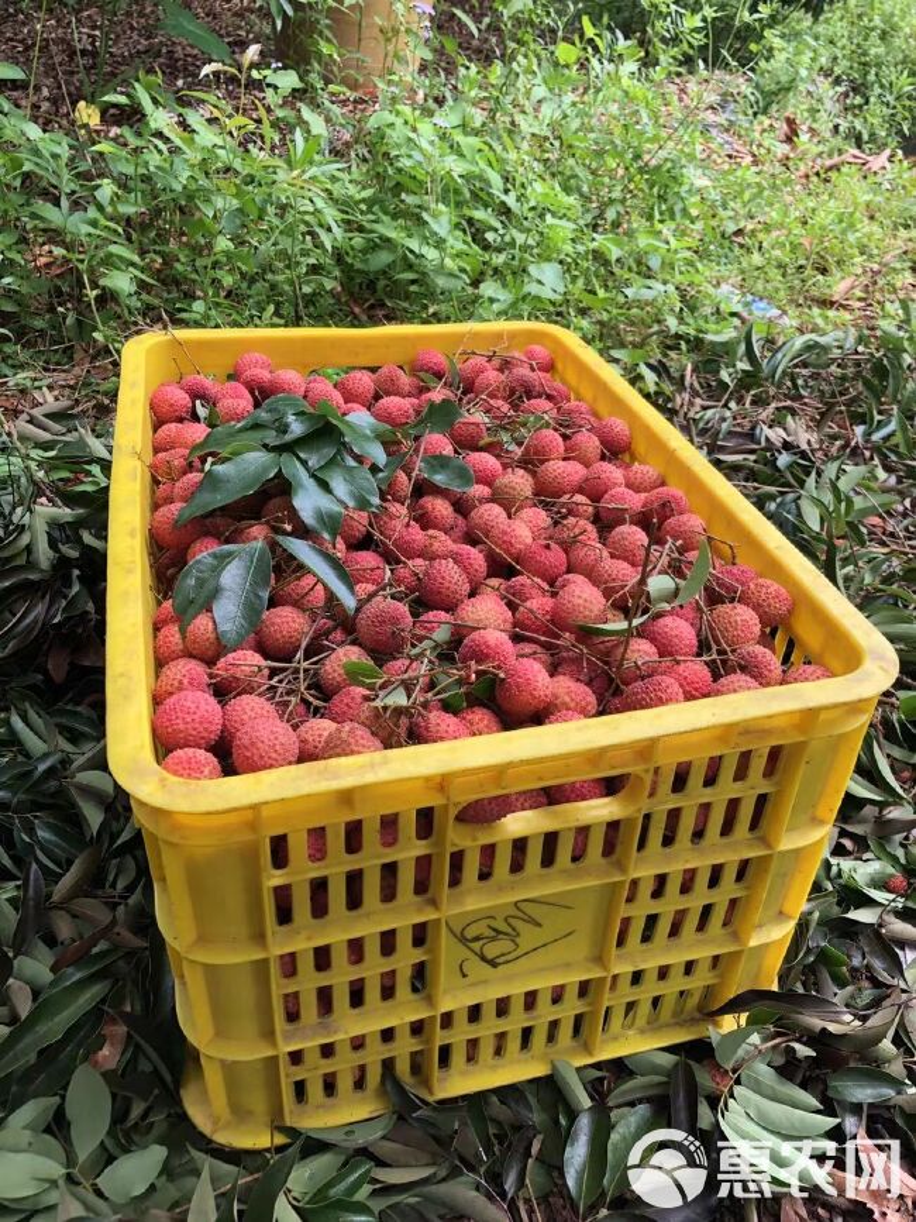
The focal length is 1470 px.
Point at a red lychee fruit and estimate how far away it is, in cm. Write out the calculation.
Location: (502, 806)
Endpoints: (455, 816), (546, 795)
Apparent size = sqrt((546 - 455)**2 + (816 - 795)**2) = 93 px
Real size ~ 4.4 cm
Depth = focal length * real size / apparent size = 1470 * 4.4 / 93 = 69.5 cm
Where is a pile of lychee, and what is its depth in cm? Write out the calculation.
Location: (448, 582)
Endpoints: (161, 582), (775, 582)
Apparent size = 775 - 161 = 614 px
Real size ~ 35.2 cm
Depth = focal length * real size / apparent size = 1470 * 35.2 / 614 = 84.3 cm
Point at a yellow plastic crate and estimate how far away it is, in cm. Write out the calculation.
Location: (536, 898)
Endpoints: (158, 921), (891, 678)
Apparent size = sqrt((891 - 158)**2 + (921 - 678)**2) = 772 px
Real size ~ 39.2 cm
Depth = focal length * real size / apparent size = 1470 * 39.2 / 772 = 74.6 cm
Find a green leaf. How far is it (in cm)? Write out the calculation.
Location: (88, 1109)
Endpoints: (86, 1157), (88, 1064)
Apparent size = sqrt((88 - 86)**2 + (1157 - 1064)**2) = 93 px
Real size ~ 4.9 cm
Depth = focal length * real size / apparent size = 1470 * 4.9 / 93 = 77.5 cm
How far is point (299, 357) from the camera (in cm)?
108.1
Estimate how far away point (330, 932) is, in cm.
69.9
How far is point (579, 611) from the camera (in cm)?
81.8
